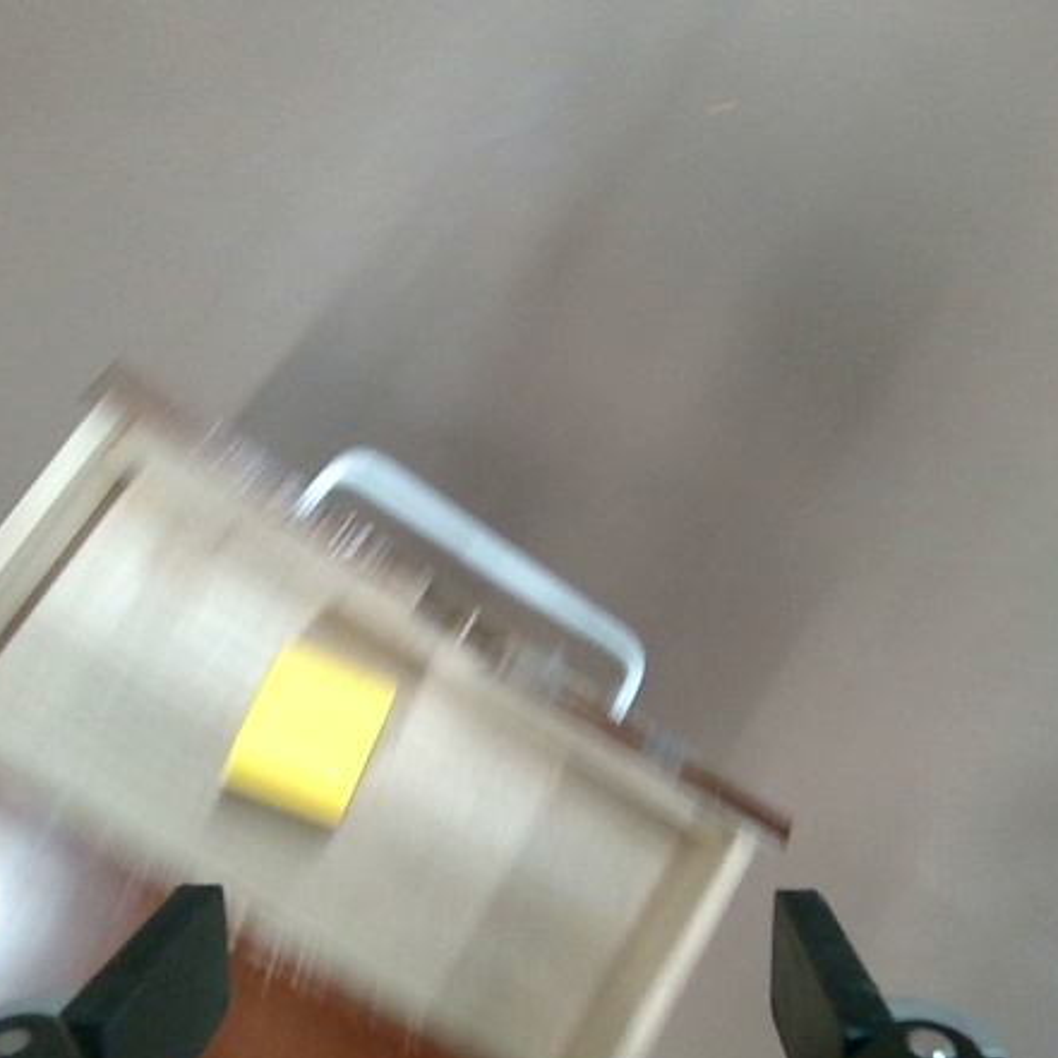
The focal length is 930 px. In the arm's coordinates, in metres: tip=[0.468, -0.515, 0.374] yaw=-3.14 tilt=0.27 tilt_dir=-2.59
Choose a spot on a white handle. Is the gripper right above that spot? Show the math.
White handle: at (493, 567)
Going straight down, the gripper lands at: (403, 760)
Offset right in the picture ≈ 0.062 m
Offset up in the picture ≈ 0.095 m
Picture right, in the arm's axes = (cos(yaw), sin(yaw)) = (cos(-3.14), sin(-3.14)) = (-1.000, -0.002)
Picture up, in the arm's axes = (-sin(yaw), cos(yaw)) = (0.002, -1.000)
Move = offset right × picture right + offset up × picture up = 0.062 × (-1.000, -0.002) + 0.095 × (0.002, -1.000) = (-0.062, -0.095) m
Target = tip + move = (0.468, -0.515) + (-0.062, -0.095) = (0.406, -0.610) m
Distance to move = √((-0.062)² + (-0.095)²) = 0.113 m
Lined up (within 0.02 m)? 0.113 ≥ 0.02, so no
